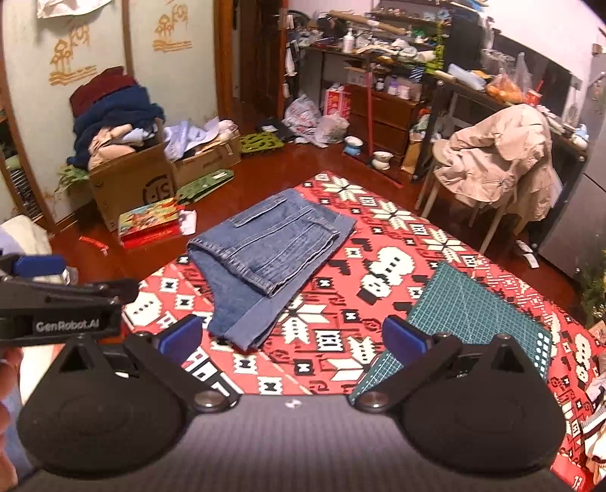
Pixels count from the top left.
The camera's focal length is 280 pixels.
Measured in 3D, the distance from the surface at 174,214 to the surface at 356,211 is 0.95 m.
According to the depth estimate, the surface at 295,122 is 2.08 m from the camera.
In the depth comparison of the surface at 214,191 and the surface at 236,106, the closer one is the surface at 214,191.
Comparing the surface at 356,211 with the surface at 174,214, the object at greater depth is the surface at 174,214.
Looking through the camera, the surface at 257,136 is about 1.91 m away.
